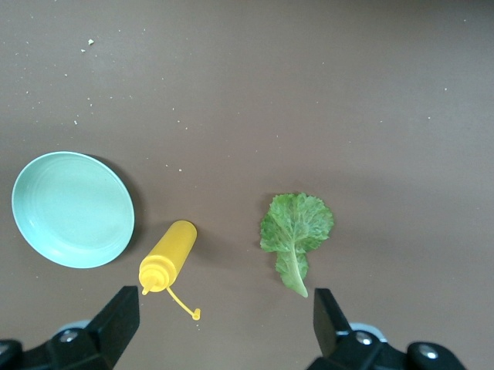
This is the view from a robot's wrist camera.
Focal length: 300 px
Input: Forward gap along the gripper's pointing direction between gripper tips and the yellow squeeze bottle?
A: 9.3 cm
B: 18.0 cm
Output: B
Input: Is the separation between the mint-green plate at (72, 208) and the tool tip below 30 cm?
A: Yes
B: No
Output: B
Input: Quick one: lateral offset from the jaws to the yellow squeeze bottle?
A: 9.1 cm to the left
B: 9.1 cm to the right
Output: A
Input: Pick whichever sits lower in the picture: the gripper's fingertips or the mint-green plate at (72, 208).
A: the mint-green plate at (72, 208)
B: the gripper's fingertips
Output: B
